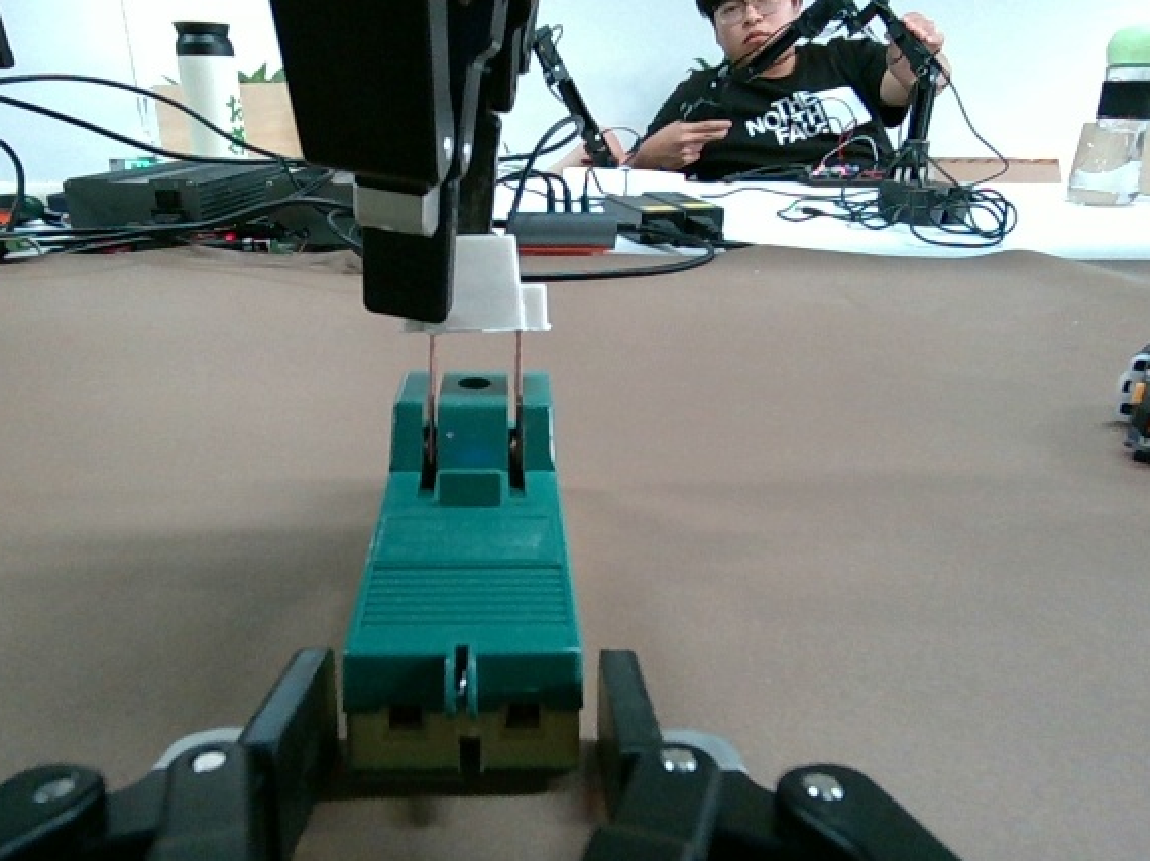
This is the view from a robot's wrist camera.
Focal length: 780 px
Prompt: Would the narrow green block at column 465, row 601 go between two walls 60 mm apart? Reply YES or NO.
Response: YES.

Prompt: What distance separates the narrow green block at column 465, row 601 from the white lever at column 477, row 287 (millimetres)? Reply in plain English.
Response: It comes to 96 mm.

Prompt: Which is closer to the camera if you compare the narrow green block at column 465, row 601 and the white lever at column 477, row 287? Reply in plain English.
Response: The narrow green block, I think.

